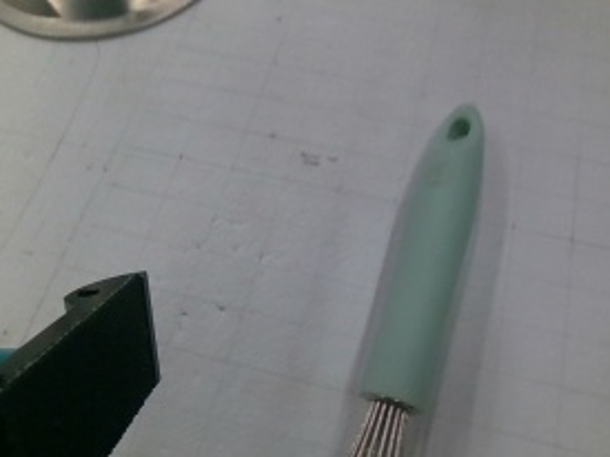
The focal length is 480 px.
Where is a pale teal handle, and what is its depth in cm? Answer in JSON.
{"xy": [418, 307], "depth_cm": 16.0}
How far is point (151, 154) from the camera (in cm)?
21.1
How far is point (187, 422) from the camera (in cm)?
17.0
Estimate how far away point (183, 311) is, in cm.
18.5
